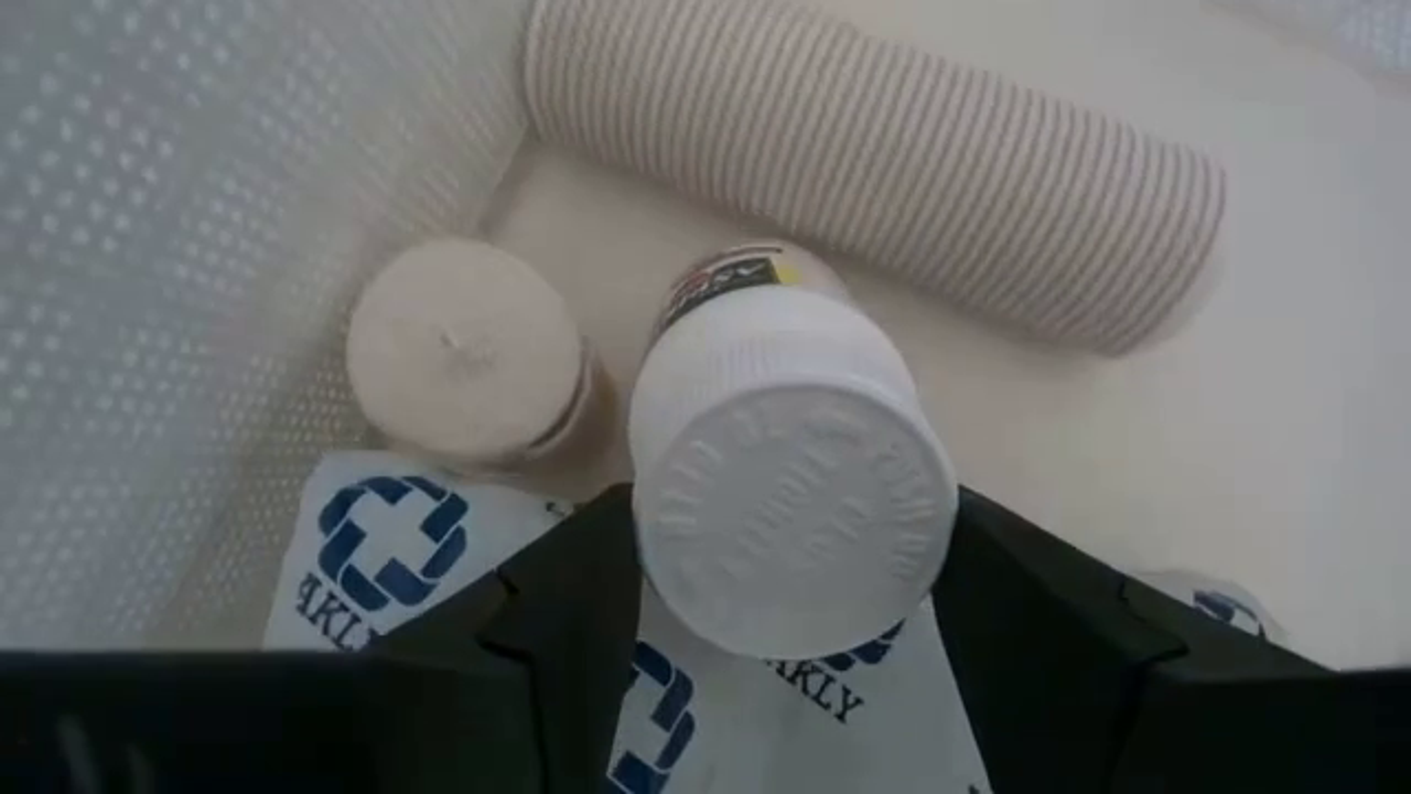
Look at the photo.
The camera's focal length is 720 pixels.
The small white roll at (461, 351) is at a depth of 14 centimetres.
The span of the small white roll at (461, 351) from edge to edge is 5 centimetres.
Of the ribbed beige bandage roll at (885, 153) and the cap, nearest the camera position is the cap.
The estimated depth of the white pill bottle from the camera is 9 centimetres.
